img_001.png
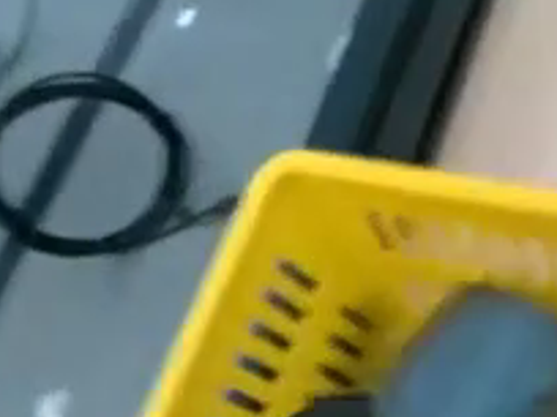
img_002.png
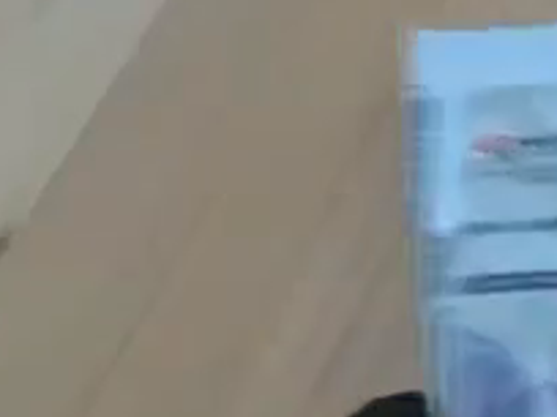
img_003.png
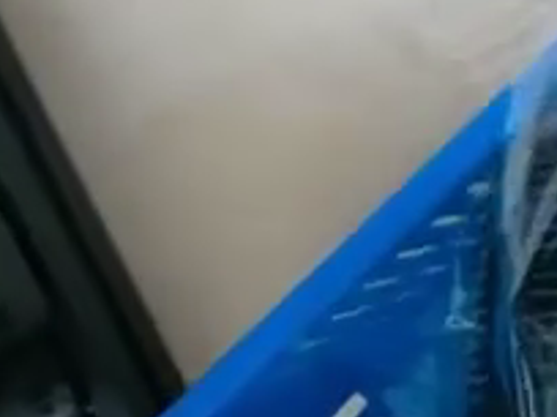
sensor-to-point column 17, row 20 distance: 0.18 m.
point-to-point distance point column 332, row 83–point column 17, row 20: 0.06 m.
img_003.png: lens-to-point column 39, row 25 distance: 0.18 m.
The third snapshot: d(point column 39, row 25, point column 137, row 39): 0.02 m.
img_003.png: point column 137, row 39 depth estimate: 0.18 m.
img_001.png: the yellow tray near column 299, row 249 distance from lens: 0.18 m.
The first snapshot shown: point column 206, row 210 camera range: 1.49 m.
